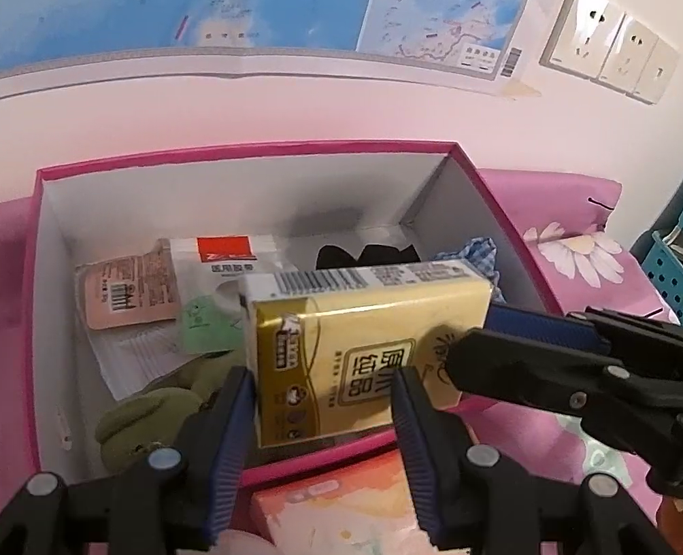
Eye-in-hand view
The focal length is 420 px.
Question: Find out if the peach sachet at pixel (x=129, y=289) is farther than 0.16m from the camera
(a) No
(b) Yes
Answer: (b) Yes

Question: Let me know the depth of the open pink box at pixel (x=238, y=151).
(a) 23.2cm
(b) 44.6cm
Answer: (a) 23.2cm

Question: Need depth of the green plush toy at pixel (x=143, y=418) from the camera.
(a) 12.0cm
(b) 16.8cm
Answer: (b) 16.8cm

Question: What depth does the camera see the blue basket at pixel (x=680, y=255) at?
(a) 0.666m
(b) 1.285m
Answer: (a) 0.666m

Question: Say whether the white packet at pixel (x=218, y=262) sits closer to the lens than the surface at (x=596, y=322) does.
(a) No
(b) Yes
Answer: (a) No

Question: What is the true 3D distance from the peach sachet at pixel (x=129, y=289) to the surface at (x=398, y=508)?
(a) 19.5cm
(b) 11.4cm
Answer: (a) 19.5cm

